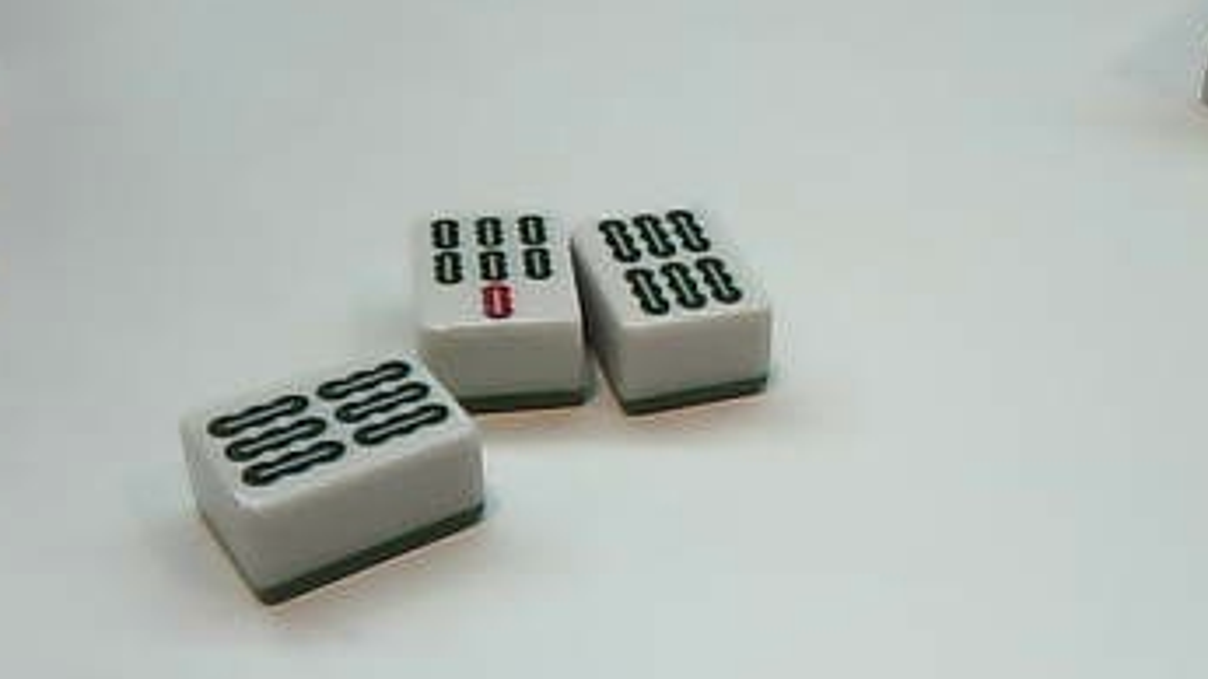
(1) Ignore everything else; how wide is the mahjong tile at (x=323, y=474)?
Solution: I'd estimate 48 mm.
